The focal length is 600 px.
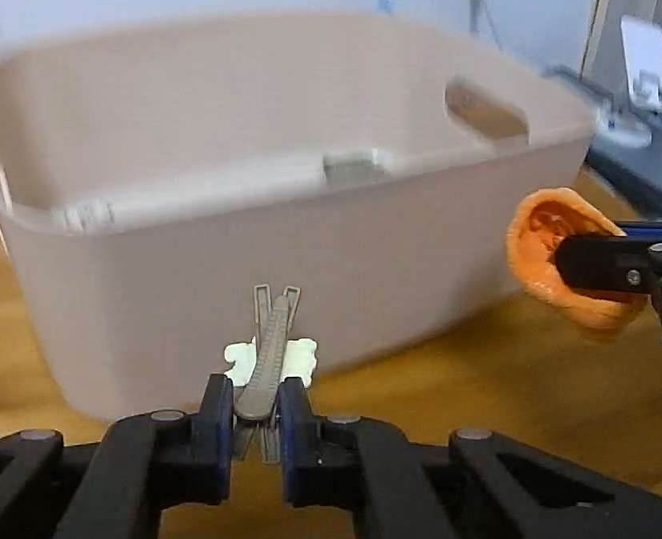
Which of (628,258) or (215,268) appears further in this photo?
(215,268)

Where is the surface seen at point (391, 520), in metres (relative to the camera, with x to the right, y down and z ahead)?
(0.008, 0.032, 0.071)

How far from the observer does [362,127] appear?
1.407 ft

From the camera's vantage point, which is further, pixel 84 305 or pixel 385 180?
pixel 385 180

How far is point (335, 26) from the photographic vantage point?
381 mm

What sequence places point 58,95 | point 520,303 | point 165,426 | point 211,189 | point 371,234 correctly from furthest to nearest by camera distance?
1. point 211,189
2. point 520,303
3. point 58,95
4. point 371,234
5. point 165,426

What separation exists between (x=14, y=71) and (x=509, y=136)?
29.6cm

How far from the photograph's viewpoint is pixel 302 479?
9.7cm

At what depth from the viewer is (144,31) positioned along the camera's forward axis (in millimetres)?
318

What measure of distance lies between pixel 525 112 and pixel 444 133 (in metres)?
0.075

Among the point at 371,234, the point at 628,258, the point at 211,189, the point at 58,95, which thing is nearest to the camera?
the point at 628,258

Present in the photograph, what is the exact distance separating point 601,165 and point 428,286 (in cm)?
47.8

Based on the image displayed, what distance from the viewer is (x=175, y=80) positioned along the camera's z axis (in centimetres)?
34.4

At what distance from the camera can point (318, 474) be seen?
0.315 ft

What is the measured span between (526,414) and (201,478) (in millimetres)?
218

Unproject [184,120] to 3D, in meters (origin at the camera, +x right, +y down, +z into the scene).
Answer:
(-0.091, -0.094, 0.363)

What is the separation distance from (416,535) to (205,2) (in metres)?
0.658

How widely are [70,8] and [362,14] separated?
367 millimetres

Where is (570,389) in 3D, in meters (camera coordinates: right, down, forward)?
(0.126, 0.062, 0.290)

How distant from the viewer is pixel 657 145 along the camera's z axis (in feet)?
2.219

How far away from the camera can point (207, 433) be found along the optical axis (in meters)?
0.105

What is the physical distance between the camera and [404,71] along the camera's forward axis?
0.405m

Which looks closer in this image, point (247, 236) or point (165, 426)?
point (165, 426)
